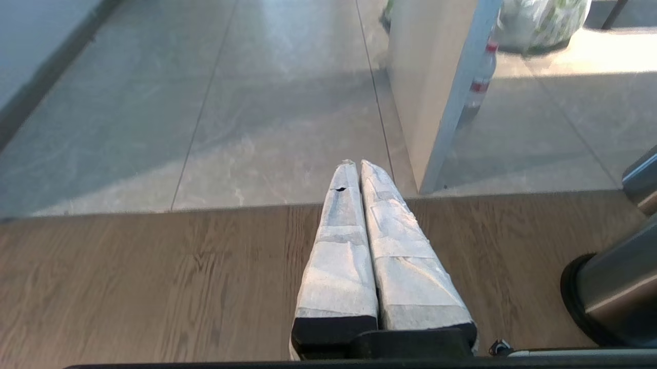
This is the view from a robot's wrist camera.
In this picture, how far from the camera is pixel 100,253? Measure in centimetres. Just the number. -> 82
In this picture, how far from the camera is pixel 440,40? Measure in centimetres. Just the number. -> 69
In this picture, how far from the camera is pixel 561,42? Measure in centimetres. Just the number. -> 139
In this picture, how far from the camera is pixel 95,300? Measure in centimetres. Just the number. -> 75
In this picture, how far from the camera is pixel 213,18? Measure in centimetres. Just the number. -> 159
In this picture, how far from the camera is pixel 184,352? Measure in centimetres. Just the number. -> 68
